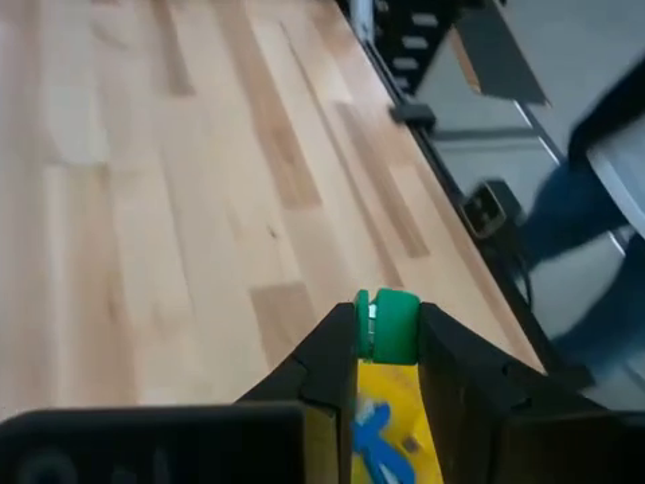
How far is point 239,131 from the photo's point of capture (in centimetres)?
44.4

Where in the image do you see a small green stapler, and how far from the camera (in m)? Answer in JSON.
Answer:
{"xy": [386, 327], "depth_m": 0.099}

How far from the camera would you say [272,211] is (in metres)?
0.398

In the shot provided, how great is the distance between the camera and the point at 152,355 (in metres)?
0.307

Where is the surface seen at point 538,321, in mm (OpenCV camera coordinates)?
(213, 79, 413)

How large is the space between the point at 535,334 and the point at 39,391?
0.389m

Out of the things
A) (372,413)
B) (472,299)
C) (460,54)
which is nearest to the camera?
(372,413)

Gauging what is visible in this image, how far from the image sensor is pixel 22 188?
1.164 ft

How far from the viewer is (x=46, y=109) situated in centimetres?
40.3

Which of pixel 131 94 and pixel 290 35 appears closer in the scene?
pixel 131 94

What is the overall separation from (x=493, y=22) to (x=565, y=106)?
2.508 ft

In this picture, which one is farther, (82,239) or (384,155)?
(384,155)

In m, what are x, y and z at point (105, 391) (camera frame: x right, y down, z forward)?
(-0.139, 0.097, 0.288)

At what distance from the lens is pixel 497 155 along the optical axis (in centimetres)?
192.5

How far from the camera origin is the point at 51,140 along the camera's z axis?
1.265 ft

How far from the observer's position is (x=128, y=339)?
30.9 cm

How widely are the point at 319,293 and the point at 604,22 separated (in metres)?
3.740

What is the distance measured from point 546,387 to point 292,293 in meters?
0.301

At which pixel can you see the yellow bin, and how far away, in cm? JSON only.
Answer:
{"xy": [387, 428], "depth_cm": 30.3}
